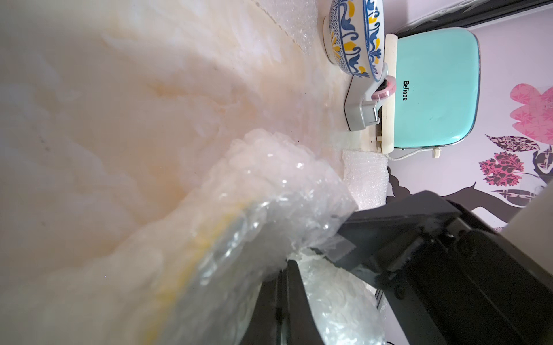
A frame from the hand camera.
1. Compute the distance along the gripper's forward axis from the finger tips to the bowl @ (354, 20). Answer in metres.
about 0.170 metres
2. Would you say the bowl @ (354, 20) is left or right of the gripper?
right
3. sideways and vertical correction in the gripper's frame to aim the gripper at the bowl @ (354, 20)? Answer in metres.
right by 0.076 metres; up by 0.124 metres
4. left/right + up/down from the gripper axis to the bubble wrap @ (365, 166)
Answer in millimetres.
right by 190 millimetres; down by 98 millimetres
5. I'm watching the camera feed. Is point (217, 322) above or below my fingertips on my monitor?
below
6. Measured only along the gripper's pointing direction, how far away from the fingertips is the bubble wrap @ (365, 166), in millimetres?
about 313 millimetres
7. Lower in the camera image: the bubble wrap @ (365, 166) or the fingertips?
the fingertips
